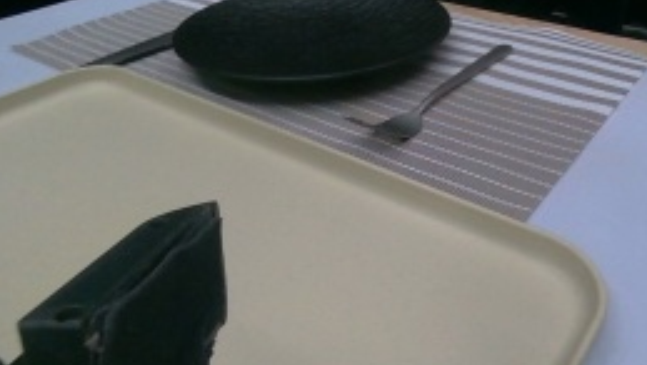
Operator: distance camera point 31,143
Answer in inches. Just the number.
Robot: 13.7
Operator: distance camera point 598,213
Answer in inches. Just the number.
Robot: 9.6
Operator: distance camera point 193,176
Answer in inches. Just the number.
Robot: 11.9
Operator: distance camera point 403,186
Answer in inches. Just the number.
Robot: 10.2
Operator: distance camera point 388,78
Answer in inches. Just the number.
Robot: 15.0
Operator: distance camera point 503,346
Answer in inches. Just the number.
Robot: 7.4
